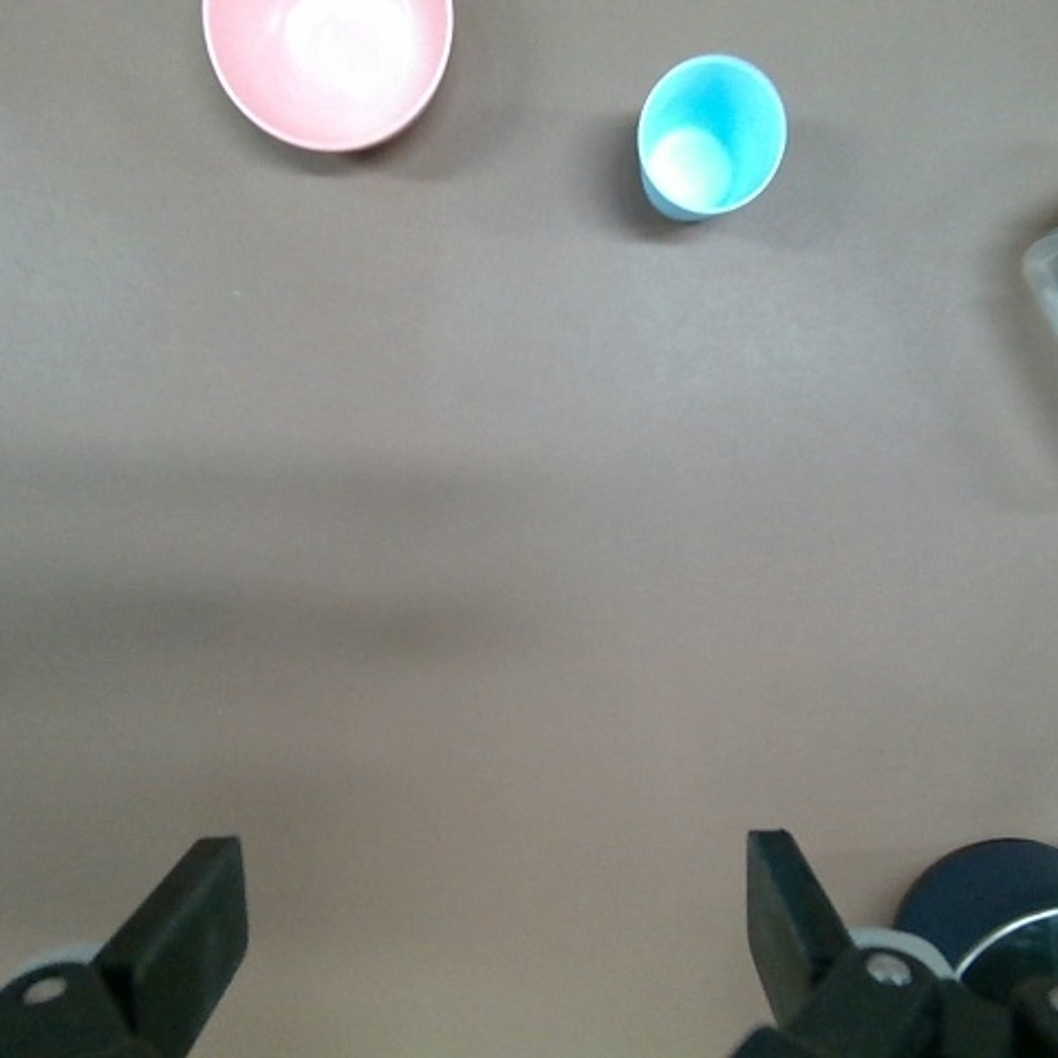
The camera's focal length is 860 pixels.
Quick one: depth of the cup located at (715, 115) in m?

0.471m.

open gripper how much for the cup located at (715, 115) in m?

0.078m.

